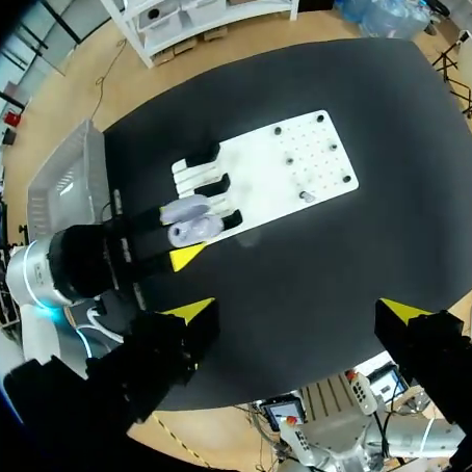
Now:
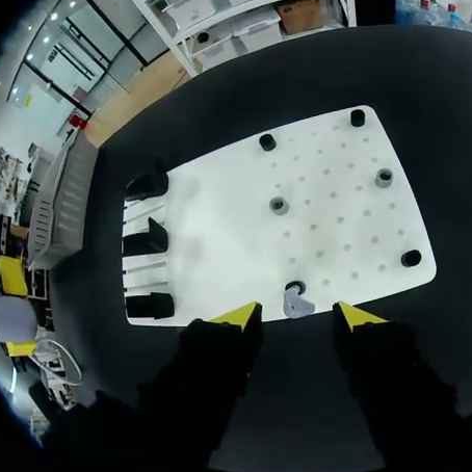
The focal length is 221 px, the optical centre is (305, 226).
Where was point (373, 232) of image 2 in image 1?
[330, 170]
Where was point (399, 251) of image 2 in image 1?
[342, 176]
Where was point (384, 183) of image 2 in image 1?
[333, 149]
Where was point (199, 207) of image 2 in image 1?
[243, 165]
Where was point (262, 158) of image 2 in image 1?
[275, 138]
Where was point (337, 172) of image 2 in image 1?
[312, 145]
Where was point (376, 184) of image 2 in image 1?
[330, 150]
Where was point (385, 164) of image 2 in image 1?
[333, 141]
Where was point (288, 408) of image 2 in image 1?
[306, 258]
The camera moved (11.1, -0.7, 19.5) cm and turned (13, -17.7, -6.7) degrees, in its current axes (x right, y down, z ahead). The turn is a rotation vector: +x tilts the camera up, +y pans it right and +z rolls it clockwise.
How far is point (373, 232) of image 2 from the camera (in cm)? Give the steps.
In image 1: (330, 170)
Lens distortion: small
Corrected for the turn = (330, 170) rotated by (-13, 17.7, 6.7) degrees = (406, 227)
Parallax in x = 406 - 373 = 33 px
Pixels from centre = 406 - 305 = 101 px
Depth = (focal length × move right - pixels from centre × move ahead) / parallax = (221 × 11.1 - 101 × 19.5) / 33 = (2453.1 - 1969.5) / 33 = 483.6 / 33 = 14.7 cm
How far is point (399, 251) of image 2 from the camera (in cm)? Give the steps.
In image 1: (342, 176)
Lens distortion: too large to triangulate
Depth by eye ≈ 14.2 cm
